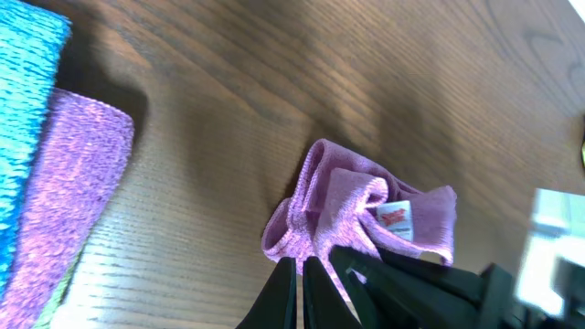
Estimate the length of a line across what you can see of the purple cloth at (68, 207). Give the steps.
Actual size: about 10.3 cm
Edge pixels: (41, 310), (96, 101)
Size in the image = sqrt((96 - 41)^2 + (310 - 101)^2) = 216 px
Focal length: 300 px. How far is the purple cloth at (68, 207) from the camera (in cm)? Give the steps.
Depth = focal length * actual size / size in the image = 300 * 10.3 / 216 = 14.3 cm
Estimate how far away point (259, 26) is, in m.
0.22
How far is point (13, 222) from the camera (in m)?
0.12
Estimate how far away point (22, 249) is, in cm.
12.7
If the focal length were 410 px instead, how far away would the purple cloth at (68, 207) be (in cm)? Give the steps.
Depth = focal length * actual size / size in the image = 410 * 10.3 / 216 = 19.6 cm
